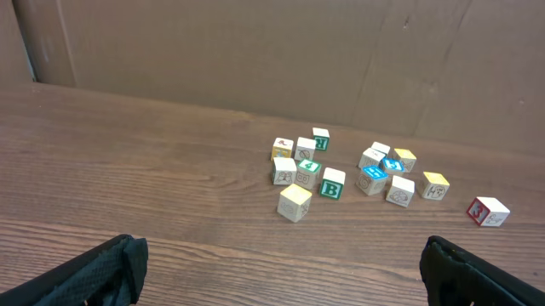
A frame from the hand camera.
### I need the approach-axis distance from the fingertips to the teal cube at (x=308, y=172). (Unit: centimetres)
Roughly 27.1 centimetres ahead of the tips.

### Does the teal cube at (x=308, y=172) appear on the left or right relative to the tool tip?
Hmm, right.

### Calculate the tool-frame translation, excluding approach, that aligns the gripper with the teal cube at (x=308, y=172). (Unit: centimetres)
Go 5.0 centimetres to the right and 12.6 centimetres down.

